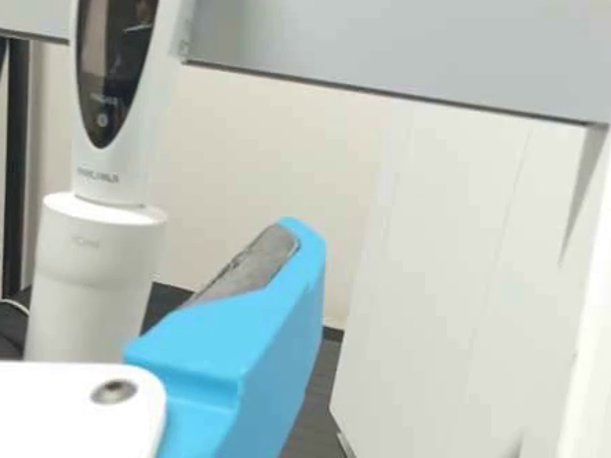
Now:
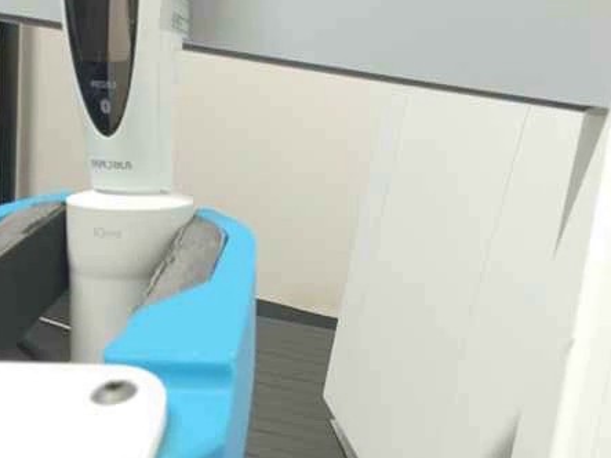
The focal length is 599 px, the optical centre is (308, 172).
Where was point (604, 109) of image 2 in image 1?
[606, 124]
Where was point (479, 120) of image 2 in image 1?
[484, 133]
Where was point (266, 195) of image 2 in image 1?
[273, 207]
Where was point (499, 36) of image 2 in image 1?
[502, 52]
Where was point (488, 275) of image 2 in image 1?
[494, 287]
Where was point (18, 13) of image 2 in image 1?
[32, 30]
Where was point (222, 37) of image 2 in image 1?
[231, 54]
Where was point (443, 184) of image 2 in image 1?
[448, 196]
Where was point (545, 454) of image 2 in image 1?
out of view
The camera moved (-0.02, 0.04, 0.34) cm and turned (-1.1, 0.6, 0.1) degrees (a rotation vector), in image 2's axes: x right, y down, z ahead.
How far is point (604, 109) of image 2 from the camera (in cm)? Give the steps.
In image 1: (606, 124)
Lens distortion: small
With the camera's turn undone = (606, 124) rotated by (1.1, -0.6, -0.1) degrees = (599, 112)
Disparity in x = 599 - 604 = -5 px, too small to triangulate
Estimated depth ≈ 18.0 cm
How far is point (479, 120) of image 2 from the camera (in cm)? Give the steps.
In image 1: (484, 133)
Lens distortion: small
With the camera's turn undone = (484, 133) rotated by (1.1, -0.6, -0.1) degrees = (477, 121)
Disparity in x = 477 - 479 = -2 px, too small to triangulate
Estimated depth ≈ 33.6 cm
